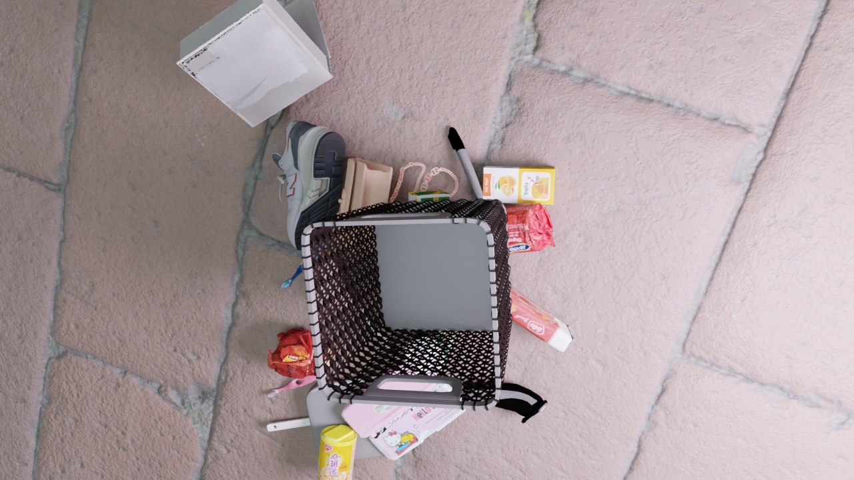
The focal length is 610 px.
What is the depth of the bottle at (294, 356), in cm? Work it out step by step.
Edge pixels: (295, 327), (295, 378)
Real span across the line of sight ≈ 9.5 cm
Span in the image = 378 − 327 = 51 px
Distance = focal length × real span ÷ span in the image = 610 × 9.5 ÷ 51 = 113.6 cm
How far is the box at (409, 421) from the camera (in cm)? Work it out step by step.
Edge pixels: (361, 438), (448, 382)
Real span across the line of sight ≈ 19.0 cm
Span in the image = √((448 − 361)² + (438 − 382)²) = 103 px
Distance = focal length × real span ÷ span in the image = 610 × 19.0 ÷ 103 = 112.5 cm
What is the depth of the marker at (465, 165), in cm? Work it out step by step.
Edge pixels: (449, 127), (482, 199)
Real span across the line of sight ≈ 13.2 cm
Span in the image = √((482 − 449)² + (199 − 127)²) = 79 px
Distance = focal length × real span ÷ span in the image = 610 × 13.2 ÷ 79 = 101.9 cm
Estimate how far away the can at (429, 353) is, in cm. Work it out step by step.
Edge pixels: (426, 331), (426, 375)
Real span across the line of sight ≈ 7.7 cm
Span in the image = 375 − 331 = 44 px
Distance = focal length × real span ÷ span in the image = 610 × 7.7 ÷ 44 = 106.8 cm
